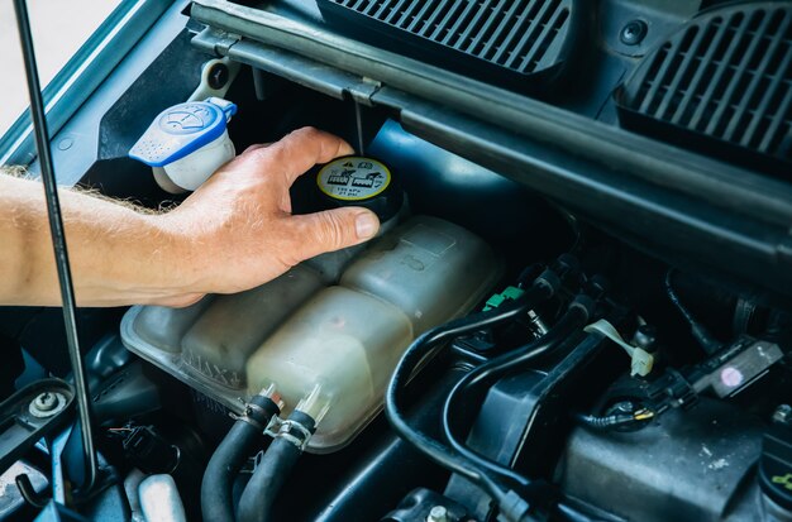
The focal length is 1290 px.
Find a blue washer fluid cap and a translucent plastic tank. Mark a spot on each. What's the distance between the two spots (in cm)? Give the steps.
Blue washer fluid cap: at (182, 130), depth ~ 104.7 cm
Translucent plastic tank: at (323, 326), depth ~ 100.7 cm
Difference in the image plane ~ 19.5 cm
Depth difference = 104.7 - 100.7 = 4.0 cm
Total distance = sqrt(difference in the image plane**2 + depth difference**2) = sqrt(19.5**2 + 4.0**2) = 19.9 cm
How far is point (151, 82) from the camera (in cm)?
113.7
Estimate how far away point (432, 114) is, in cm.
94.5
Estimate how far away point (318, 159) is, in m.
1.10
